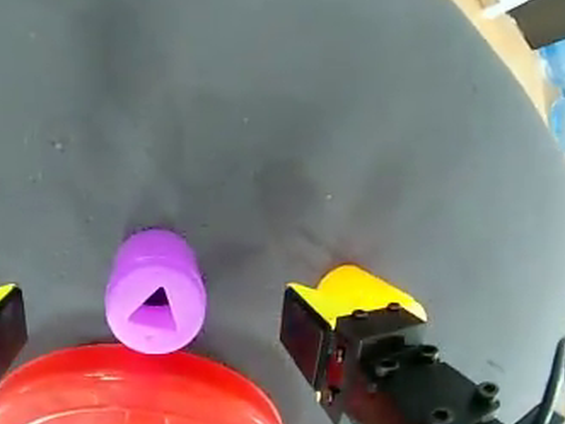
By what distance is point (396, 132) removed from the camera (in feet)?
0.585

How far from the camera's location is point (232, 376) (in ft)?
0.516

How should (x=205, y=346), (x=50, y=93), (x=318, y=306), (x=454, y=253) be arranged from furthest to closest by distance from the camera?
1. (x=454, y=253)
2. (x=205, y=346)
3. (x=50, y=93)
4. (x=318, y=306)

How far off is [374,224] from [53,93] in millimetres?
161

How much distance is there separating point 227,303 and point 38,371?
9.1 centimetres

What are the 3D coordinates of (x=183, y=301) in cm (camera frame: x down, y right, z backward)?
(2.6, -2.7, -9.9)

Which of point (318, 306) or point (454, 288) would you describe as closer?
point (318, 306)

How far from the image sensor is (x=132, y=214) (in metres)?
0.139

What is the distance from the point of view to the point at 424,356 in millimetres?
74

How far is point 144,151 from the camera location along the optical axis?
0.138 m

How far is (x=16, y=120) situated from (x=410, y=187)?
192 millimetres

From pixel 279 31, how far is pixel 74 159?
0.109 metres

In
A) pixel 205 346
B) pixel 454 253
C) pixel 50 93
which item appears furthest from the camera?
pixel 454 253

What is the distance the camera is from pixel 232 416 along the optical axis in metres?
0.140

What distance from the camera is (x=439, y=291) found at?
200mm

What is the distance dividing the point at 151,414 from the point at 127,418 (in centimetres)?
1.0

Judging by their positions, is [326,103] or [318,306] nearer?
[318,306]

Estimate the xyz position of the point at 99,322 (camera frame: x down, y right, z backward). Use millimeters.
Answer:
(51, -75, -138)

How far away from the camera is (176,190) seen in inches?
5.66

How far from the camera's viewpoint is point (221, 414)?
0.138 meters

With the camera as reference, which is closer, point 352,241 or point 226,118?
point 226,118

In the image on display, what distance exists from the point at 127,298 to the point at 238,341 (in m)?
0.079

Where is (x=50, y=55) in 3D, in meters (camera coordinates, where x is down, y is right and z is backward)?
(-0.067, -0.095, -0.119)
